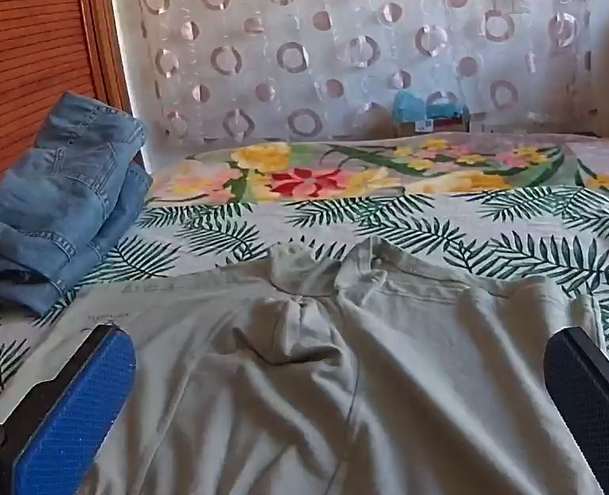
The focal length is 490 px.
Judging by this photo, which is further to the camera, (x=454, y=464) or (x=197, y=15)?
(x=197, y=15)

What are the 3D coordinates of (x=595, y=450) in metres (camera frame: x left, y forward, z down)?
(-0.056, 0.079, 0.042)

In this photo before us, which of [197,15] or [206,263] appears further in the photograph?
[197,15]

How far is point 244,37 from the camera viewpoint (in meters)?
2.144

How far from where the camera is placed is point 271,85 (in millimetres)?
2223

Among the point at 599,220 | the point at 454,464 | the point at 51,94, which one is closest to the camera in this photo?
the point at 454,464

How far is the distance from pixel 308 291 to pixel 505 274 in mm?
130

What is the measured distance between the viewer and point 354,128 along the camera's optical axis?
223.8 centimetres

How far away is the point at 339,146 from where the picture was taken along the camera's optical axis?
1.498 meters

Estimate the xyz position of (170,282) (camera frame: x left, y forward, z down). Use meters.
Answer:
(0.101, 0.363, 0.028)

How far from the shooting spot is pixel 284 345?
0.261m

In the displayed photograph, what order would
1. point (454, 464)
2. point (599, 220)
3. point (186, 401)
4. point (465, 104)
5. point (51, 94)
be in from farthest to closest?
point (465, 104) > point (51, 94) > point (599, 220) > point (186, 401) > point (454, 464)

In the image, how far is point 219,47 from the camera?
7.170ft

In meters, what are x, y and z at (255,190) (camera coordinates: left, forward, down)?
(0.122, 1.213, -0.138)

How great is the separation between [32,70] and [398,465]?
1263 millimetres

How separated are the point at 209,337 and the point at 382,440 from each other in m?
0.126

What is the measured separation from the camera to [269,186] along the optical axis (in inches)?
48.48

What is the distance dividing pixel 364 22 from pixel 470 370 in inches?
81.65

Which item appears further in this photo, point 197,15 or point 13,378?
point 197,15

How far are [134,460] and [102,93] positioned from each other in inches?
55.19

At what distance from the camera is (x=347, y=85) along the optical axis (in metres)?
2.155

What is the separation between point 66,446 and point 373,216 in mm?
362

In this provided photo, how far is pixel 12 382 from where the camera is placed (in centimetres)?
26.0
